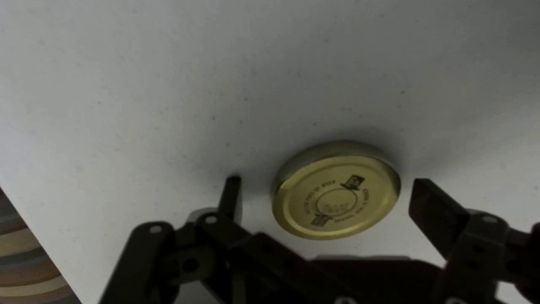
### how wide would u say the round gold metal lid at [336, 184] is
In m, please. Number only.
0.062

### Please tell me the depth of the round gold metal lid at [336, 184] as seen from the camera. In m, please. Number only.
0.149

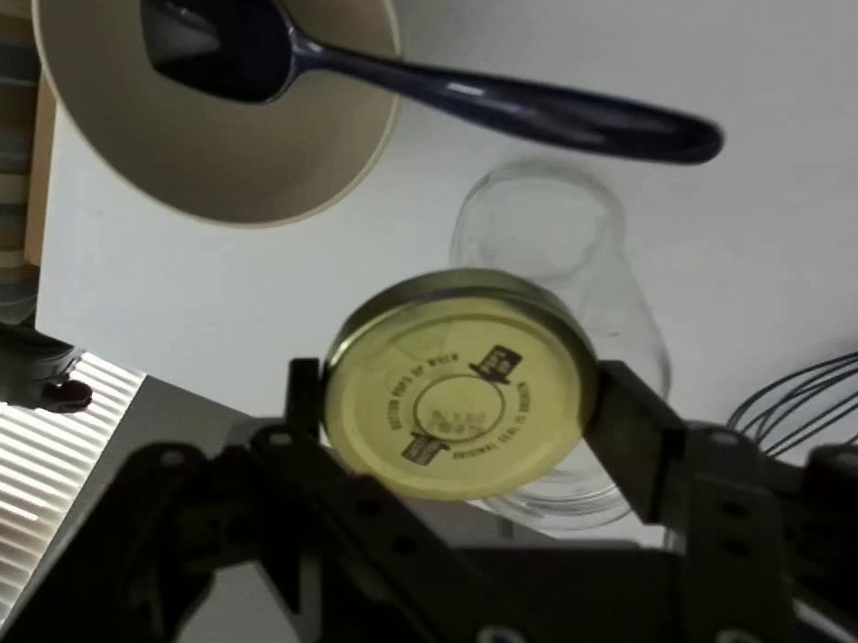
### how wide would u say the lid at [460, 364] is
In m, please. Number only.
0.062

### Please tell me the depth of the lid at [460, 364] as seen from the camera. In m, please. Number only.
0.149

